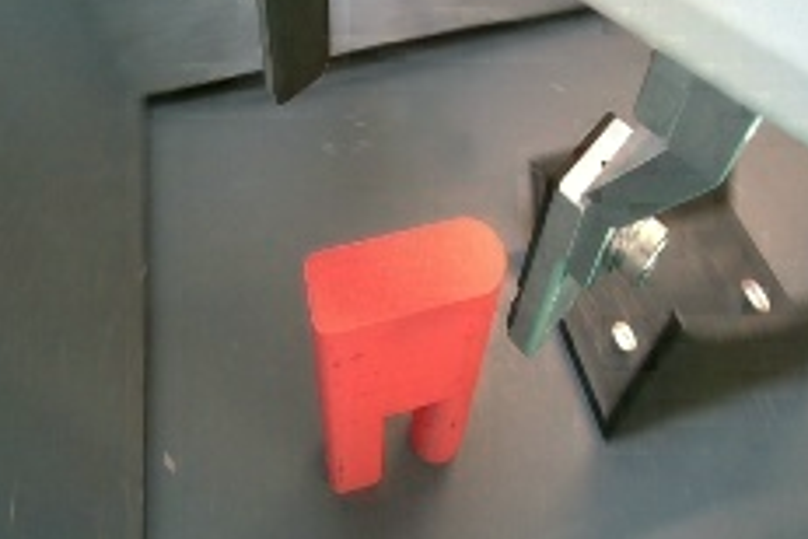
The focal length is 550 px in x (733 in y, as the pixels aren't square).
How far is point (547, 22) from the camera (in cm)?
39.0
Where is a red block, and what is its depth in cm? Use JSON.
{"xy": [400, 323], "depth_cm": 16.6}
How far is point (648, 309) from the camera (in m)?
0.277
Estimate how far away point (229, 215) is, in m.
0.312
